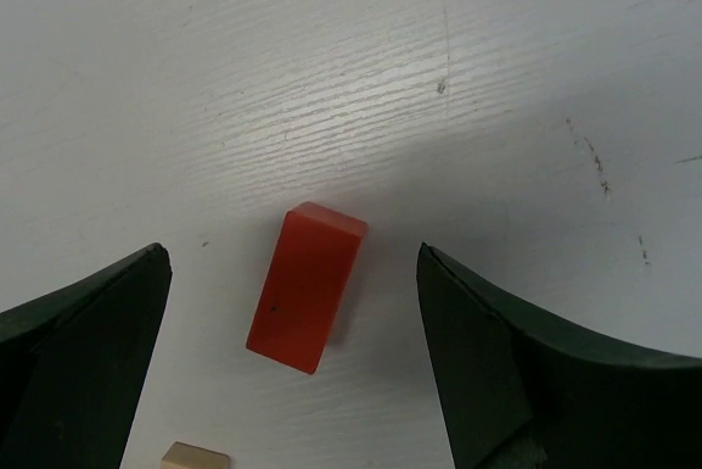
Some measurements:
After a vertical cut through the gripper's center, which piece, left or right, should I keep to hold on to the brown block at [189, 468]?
Left.
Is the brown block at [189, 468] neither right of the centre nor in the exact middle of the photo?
Yes.
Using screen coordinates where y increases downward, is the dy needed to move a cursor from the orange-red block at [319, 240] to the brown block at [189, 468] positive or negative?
Positive.
